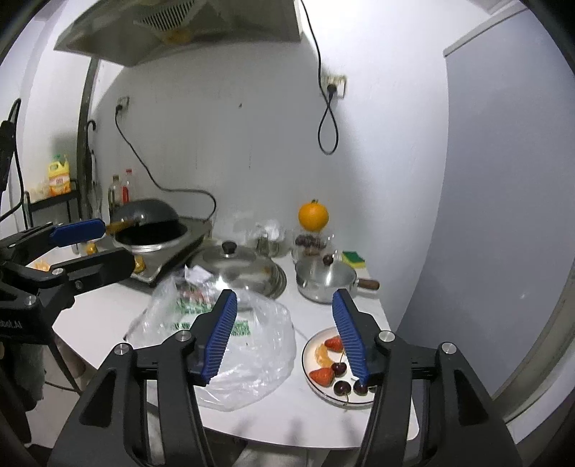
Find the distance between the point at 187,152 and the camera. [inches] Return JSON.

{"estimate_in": 31.4}

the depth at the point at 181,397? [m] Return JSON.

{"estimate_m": 0.047}

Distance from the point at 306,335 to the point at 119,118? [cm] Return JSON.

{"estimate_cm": 124.7}

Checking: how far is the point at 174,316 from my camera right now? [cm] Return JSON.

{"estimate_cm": 42.7}

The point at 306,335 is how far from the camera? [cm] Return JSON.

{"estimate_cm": 42.9}

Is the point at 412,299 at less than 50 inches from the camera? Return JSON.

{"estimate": true}

